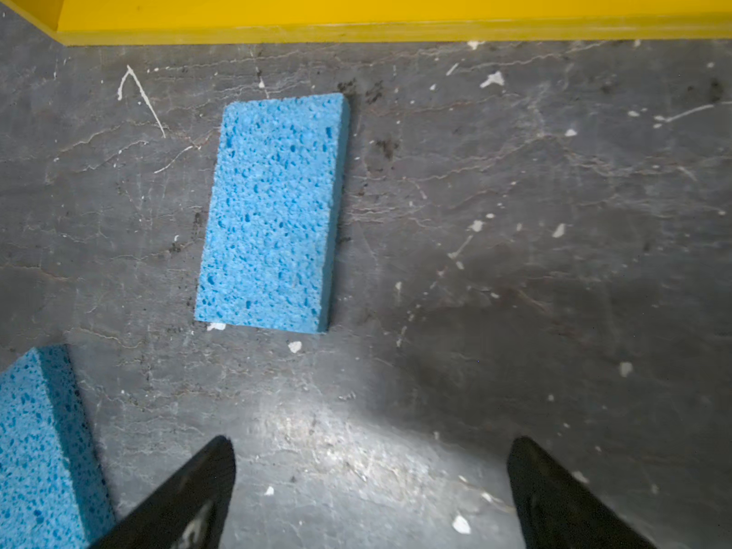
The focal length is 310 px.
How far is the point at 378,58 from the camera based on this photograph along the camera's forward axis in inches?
6.97

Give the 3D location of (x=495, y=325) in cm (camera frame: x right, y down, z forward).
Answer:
(6.2, 2.3, 14.5)

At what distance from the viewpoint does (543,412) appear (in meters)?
0.14

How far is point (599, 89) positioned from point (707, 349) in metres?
0.12

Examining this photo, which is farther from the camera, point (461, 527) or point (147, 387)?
point (147, 387)

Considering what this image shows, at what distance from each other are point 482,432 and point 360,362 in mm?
65

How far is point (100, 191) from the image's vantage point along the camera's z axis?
0.22m

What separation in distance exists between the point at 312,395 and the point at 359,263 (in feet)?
0.23

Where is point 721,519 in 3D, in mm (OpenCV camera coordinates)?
(138, 88, 116)

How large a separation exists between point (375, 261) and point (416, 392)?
2.58 inches

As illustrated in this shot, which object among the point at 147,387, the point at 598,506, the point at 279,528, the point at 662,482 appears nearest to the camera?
the point at 598,506

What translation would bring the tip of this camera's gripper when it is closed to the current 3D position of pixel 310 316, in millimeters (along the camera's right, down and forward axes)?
(-29, -31, 61)

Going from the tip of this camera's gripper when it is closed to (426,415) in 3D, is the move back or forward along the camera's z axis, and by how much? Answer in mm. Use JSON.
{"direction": "forward", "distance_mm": 54}

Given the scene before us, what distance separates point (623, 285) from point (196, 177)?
242 mm

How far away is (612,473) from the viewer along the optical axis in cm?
12.6

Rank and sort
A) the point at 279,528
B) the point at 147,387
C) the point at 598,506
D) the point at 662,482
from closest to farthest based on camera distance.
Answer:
1. the point at 598,506
2. the point at 662,482
3. the point at 279,528
4. the point at 147,387

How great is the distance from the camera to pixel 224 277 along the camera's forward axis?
0.563 ft

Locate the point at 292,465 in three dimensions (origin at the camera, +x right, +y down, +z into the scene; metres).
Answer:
(-0.039, 0.095, 0.163)

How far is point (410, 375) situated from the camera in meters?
0.15

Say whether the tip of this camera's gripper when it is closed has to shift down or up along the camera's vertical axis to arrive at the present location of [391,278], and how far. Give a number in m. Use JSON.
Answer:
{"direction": "up", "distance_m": 0.049}

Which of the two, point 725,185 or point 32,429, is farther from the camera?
point 32,429

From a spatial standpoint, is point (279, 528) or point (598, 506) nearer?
point (598, 506)

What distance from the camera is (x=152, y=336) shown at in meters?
0.20

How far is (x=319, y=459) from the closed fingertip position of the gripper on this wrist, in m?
0.08

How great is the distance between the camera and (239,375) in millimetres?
178

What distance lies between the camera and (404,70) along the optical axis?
172mm

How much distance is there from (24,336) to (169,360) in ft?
0.43
